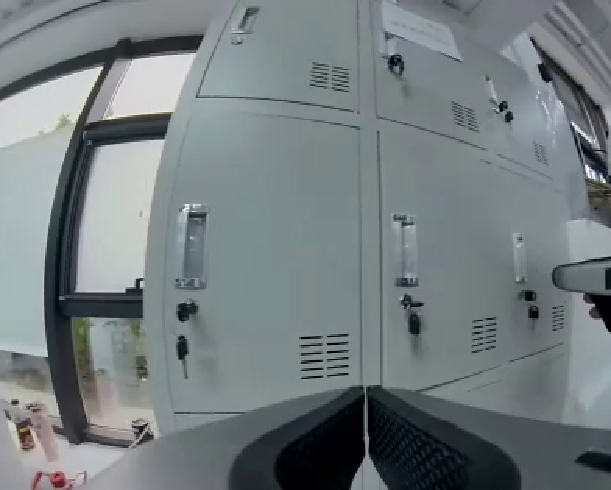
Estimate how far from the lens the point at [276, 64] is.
Around 14.5 inches
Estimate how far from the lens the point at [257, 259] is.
Around 12.2 inches
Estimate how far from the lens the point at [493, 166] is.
Around 15.3 inches
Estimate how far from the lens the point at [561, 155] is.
Around 21.1 inches
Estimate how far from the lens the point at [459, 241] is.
Around 13.7 inches
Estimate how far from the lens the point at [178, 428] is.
Around 10.2 inches
